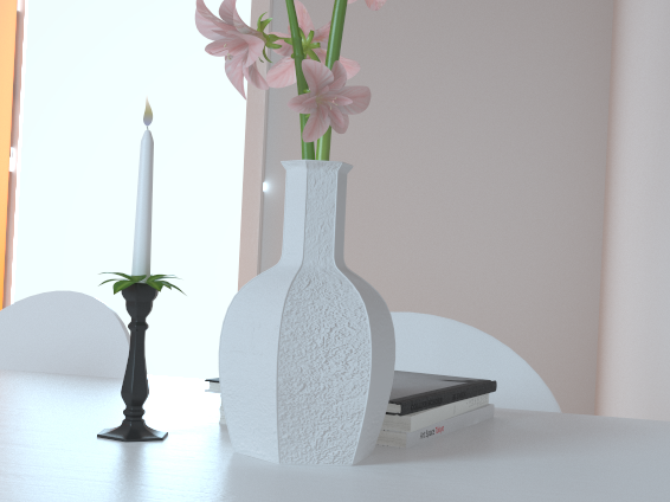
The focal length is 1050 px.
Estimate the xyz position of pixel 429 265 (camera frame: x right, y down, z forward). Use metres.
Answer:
(0.31, 0.05, 3.48)

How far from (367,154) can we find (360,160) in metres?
0.03

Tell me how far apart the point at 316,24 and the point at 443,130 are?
0.57m

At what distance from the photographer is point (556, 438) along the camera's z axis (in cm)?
102

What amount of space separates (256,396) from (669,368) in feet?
3.34

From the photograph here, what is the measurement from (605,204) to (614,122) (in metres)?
0.33

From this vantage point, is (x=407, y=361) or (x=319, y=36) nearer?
(x=319, y=36)

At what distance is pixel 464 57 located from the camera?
348 cm

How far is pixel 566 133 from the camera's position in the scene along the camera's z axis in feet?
11.2

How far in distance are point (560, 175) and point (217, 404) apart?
8.11 ft

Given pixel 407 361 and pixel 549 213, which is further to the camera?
pixel 549 213

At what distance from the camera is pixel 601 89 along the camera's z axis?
340cm

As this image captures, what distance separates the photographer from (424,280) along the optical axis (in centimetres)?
349

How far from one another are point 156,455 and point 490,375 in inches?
23.6

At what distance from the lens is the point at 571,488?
787mm

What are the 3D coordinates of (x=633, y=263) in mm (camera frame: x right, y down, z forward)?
(643, 27, 2308)

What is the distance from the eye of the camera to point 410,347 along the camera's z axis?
136cm

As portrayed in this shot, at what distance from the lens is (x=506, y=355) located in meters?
1.32

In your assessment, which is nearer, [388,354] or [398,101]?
[388,354]

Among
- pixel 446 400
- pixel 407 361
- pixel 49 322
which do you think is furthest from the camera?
pixel 49 322

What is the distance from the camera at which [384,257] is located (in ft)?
11.5

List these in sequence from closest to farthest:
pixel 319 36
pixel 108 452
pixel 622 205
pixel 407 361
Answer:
pixel 108 452
pixel 319 36
pixel 407 361
pixel 622 205

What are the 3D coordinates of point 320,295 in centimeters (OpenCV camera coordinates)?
(-1, 3, 82)
